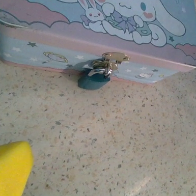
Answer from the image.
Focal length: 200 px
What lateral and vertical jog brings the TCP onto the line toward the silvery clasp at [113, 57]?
0.012 m left, then 0.018 m up
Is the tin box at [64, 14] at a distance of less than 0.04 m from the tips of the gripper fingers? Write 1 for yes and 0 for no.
0
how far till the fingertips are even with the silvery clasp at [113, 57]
0.078 m
